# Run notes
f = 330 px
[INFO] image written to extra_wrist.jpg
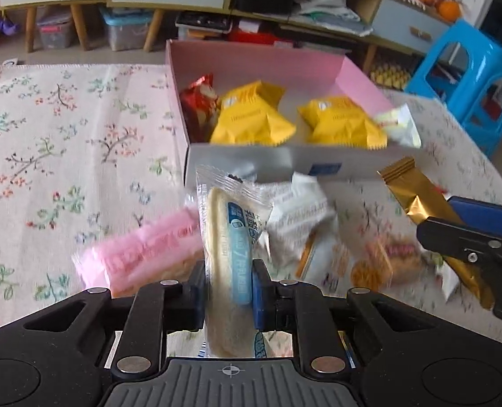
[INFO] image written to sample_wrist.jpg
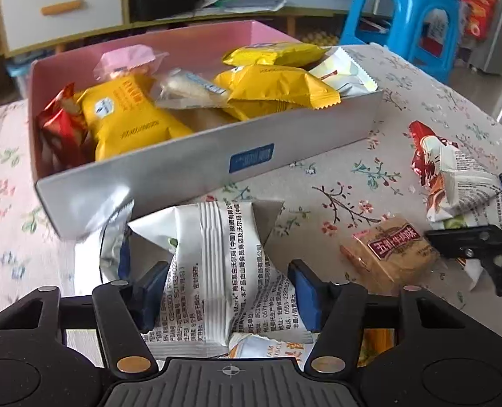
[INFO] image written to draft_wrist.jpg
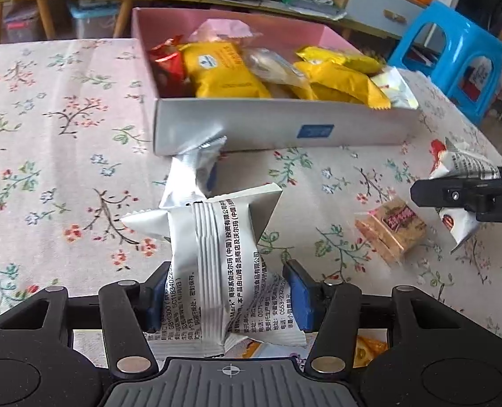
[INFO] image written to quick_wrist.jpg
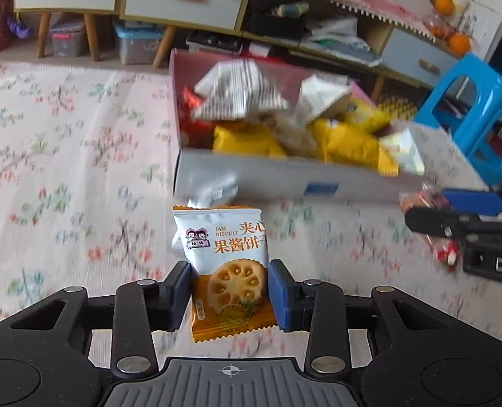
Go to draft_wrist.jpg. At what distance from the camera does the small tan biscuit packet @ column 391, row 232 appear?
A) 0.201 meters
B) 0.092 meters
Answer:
A)
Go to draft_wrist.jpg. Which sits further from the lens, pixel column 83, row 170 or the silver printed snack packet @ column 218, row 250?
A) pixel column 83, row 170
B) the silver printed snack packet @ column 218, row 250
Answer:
A)
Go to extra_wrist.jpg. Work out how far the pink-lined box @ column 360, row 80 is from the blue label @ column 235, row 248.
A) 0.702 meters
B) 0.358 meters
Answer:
B)
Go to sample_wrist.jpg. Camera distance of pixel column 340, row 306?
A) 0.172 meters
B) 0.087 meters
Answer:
B)
